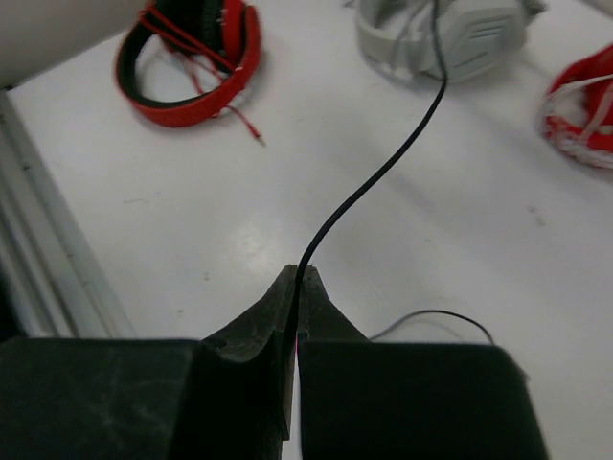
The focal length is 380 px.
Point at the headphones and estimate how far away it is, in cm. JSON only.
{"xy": [217, 29], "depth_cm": 41.3}
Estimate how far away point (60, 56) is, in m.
0.55
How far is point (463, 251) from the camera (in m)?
0.37
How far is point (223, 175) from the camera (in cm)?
41.9
